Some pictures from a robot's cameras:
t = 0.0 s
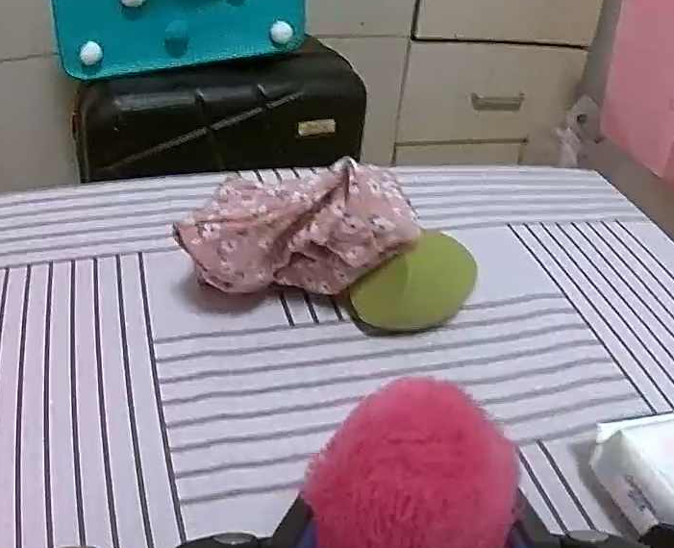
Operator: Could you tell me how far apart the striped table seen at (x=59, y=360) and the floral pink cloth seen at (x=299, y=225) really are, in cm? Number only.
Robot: 10.4
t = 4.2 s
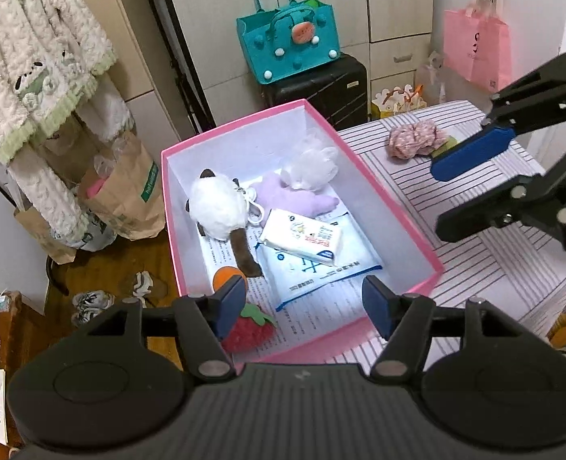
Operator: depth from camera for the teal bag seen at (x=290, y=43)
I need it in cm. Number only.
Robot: 78.5
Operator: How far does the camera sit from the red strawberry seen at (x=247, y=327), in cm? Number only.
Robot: 28.8
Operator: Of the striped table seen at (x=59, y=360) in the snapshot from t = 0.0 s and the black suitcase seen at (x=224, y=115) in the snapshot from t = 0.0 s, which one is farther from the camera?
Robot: black suitcase
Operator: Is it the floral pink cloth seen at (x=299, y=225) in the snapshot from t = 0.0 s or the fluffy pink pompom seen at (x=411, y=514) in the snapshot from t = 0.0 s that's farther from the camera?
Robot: floral pink cloth
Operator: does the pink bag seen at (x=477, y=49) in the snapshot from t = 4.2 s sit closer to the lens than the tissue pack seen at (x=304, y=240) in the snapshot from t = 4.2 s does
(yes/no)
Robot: No.
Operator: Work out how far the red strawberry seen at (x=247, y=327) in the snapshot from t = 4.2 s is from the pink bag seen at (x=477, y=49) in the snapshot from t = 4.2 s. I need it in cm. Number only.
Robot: 113.3
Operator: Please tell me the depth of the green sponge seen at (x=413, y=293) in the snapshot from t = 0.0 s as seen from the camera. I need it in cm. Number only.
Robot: 27.4
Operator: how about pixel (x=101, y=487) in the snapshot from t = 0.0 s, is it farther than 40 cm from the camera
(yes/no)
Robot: No.
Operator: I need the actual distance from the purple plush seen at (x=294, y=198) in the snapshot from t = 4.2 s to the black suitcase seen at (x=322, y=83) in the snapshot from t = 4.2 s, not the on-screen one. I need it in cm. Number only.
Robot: 67.2
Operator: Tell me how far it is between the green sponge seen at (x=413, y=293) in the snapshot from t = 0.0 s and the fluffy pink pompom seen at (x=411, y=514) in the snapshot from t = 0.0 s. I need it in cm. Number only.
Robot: 15.4
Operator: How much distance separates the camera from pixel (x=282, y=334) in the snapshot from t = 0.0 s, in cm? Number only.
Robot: 28.1
